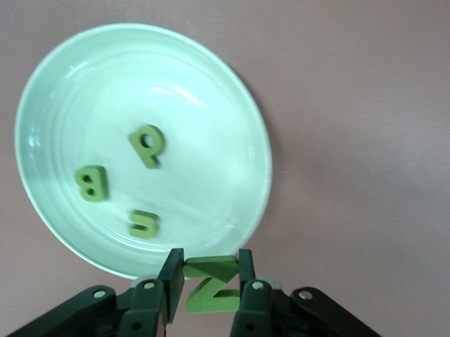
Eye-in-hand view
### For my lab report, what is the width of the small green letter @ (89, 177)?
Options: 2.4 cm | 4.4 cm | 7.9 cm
2.4 cm

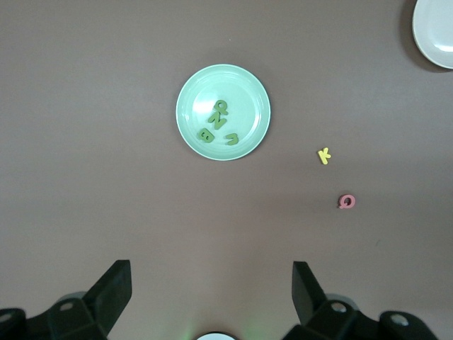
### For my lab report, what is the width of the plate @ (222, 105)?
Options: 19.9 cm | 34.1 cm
19.9 cm

